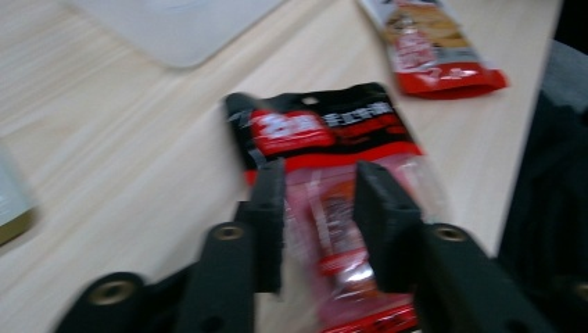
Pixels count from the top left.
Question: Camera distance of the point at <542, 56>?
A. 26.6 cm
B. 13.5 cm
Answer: A.

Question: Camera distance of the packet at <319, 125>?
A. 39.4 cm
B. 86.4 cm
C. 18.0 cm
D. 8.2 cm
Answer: C.

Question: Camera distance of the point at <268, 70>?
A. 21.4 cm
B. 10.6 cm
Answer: A.

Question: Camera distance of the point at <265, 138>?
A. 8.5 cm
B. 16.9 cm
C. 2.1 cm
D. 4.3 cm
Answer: B.

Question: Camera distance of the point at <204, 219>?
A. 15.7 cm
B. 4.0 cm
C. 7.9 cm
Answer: A.

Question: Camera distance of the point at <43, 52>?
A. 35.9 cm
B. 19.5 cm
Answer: B.

